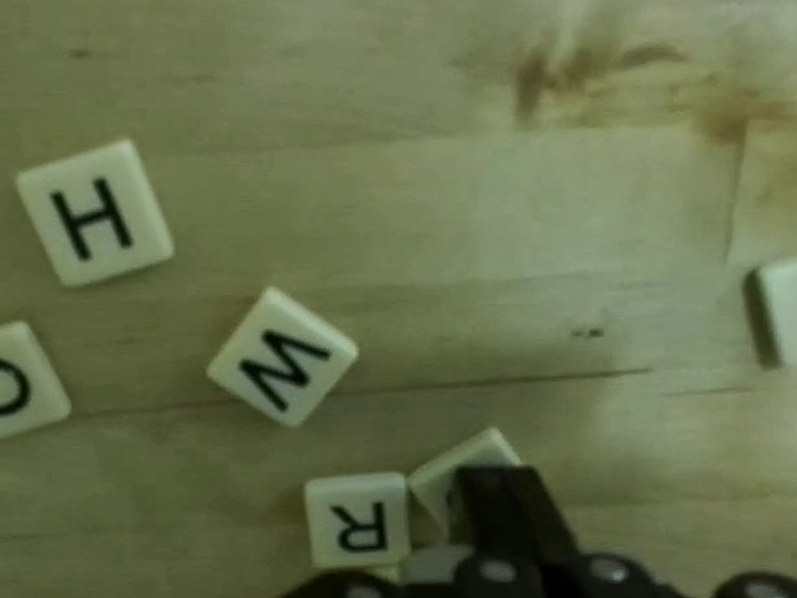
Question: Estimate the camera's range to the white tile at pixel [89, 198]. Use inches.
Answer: 6

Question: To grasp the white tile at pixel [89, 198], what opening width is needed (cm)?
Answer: 2

